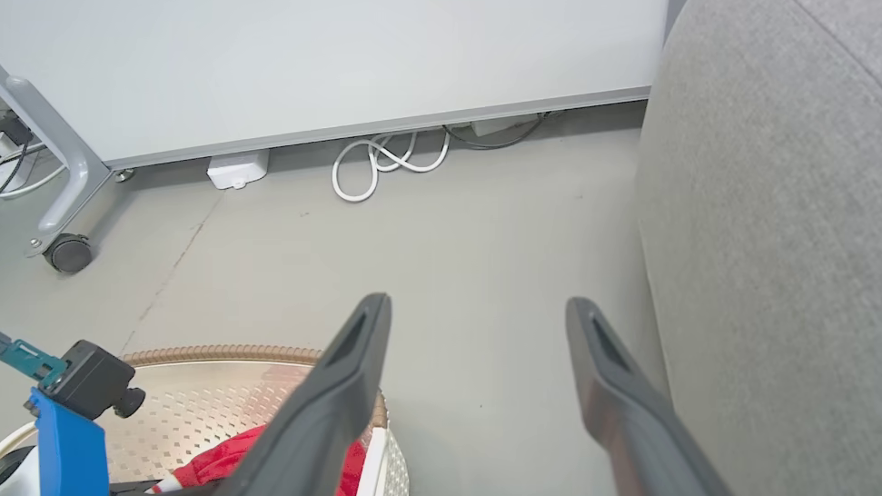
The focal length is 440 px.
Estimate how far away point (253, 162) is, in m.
0.761
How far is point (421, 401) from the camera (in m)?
0.469
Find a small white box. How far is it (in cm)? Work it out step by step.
Pixel: (237, 168)
Edge pixels: (208, 174), (266, 167)
Size in the image = sqrt((266 - 208)^2 + (174 - 167)^2) = 58 px
Actual size ≈ 9.8 cm
Distance from the camera = focal length * actual size / size in the image = 440 * 9.8 / 58 = 74.3 cm
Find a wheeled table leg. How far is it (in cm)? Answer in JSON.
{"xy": [72, 253], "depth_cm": 68.1}
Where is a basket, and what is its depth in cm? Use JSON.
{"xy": [221, 352], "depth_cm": 35.0}
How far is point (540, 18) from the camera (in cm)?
56.1
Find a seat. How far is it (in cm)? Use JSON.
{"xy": [858, 280], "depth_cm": 13.6}
